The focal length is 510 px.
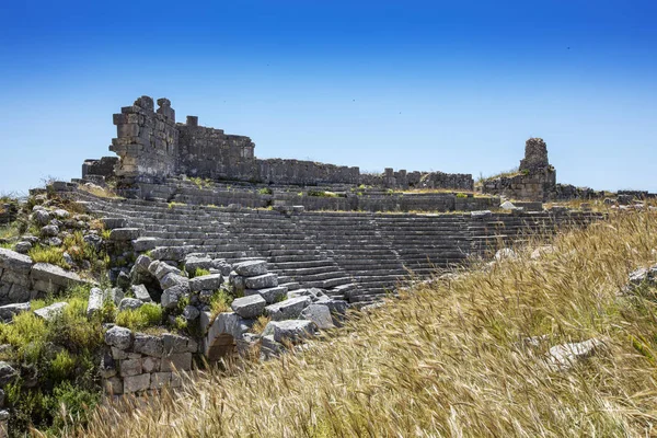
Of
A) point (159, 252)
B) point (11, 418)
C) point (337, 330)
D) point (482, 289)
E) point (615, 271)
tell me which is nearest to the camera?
point (615, 271)

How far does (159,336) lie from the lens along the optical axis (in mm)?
9094

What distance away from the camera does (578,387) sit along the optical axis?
2383 mm

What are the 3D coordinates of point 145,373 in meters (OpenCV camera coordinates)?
(-3.24, 2.74, 8.98)

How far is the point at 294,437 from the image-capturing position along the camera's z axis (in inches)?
106

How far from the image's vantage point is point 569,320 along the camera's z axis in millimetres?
3305

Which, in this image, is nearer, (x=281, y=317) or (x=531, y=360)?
(x=531, y=360)

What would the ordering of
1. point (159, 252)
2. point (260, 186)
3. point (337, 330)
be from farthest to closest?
point (260, 186) > point (159, 252) > point (337, 330)

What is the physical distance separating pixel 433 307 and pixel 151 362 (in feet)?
21.0

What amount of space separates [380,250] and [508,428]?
14.8 m

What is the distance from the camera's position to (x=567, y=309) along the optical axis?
133 inches

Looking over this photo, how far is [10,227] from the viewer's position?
12.4 m

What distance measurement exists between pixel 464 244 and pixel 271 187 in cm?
1019

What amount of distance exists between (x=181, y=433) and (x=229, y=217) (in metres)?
13.0

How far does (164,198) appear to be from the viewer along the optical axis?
16.2 m

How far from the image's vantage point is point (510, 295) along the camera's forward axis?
3998mm

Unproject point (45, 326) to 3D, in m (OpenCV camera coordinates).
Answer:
(-4.88, 1.86, 8.77)

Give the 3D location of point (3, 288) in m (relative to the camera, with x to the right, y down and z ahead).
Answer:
(-6.67, 1.43, 10.45)

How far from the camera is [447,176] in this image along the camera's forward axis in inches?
1246

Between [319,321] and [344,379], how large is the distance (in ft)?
15.5

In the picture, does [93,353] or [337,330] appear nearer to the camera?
[337,330]

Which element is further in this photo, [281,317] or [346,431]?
[281,317]

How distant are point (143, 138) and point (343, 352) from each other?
50.1 ft
